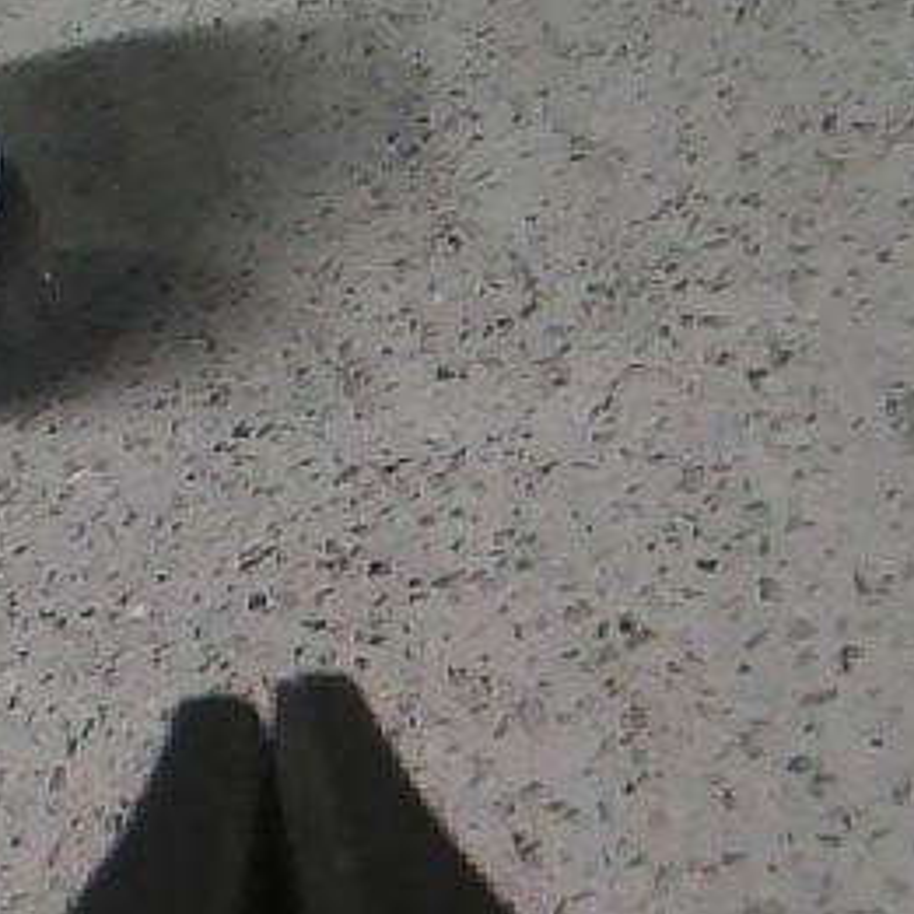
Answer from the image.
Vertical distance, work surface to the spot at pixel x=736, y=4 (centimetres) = 0.0
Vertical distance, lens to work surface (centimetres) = 16.7
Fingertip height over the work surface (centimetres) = 7.2
